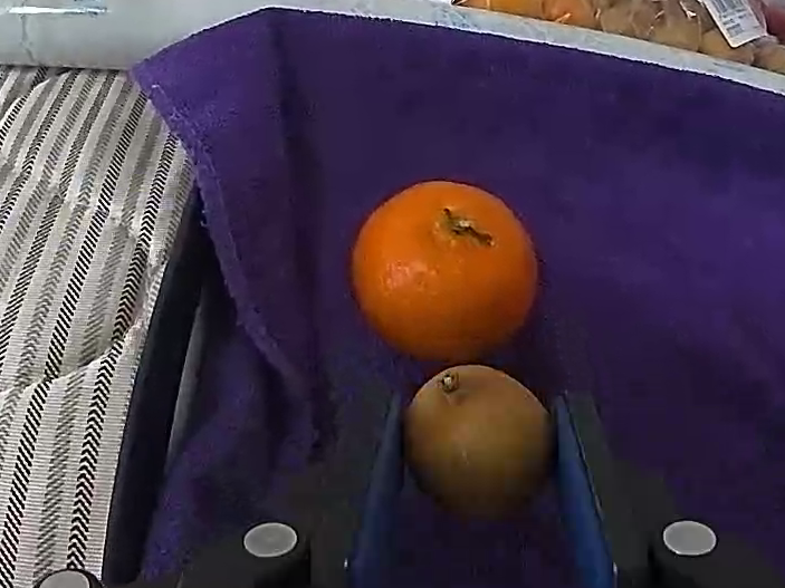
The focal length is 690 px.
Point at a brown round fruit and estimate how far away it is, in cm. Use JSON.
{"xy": [477, 437], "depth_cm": 10.6}
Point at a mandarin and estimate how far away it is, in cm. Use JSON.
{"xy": [446, 270], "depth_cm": 14.4}
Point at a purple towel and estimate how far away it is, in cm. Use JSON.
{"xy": [711, 220], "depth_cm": 22.3}
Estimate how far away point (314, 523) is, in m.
0.08
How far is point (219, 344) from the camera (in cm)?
13.6
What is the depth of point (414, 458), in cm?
11.0
